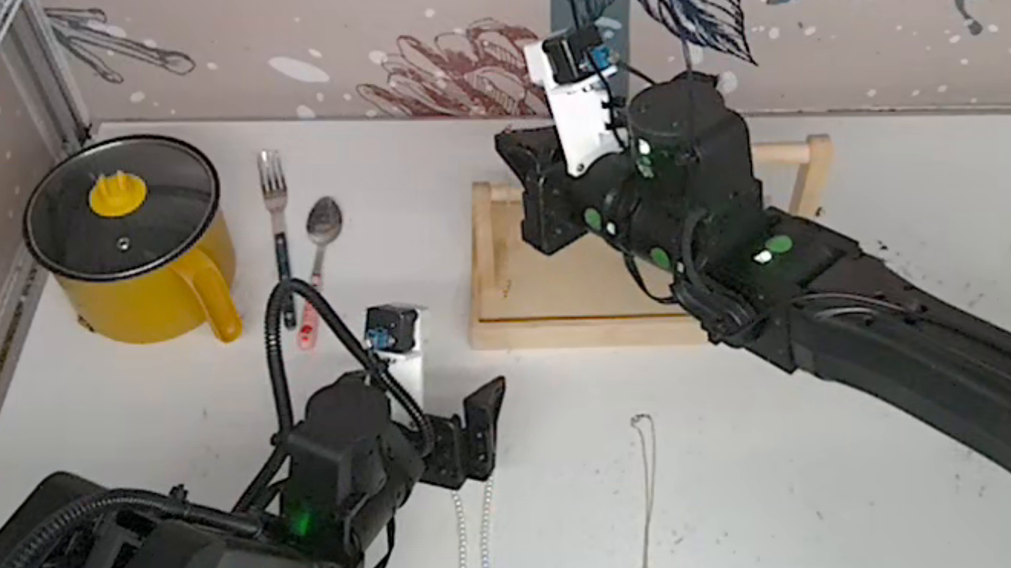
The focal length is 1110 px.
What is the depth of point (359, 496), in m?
0.739
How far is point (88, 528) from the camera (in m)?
0.537
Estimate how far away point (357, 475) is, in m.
0.732
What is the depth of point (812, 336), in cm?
61.7
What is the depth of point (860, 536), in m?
0.927
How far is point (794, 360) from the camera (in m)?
0.634
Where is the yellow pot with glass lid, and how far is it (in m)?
(140, 236), 0.976 m
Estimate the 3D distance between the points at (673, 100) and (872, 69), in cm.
64.3
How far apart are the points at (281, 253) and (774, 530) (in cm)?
53.9
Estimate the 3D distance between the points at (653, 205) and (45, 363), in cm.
66.2
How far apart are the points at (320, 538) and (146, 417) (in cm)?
33.8
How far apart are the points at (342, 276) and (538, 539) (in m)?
0.334
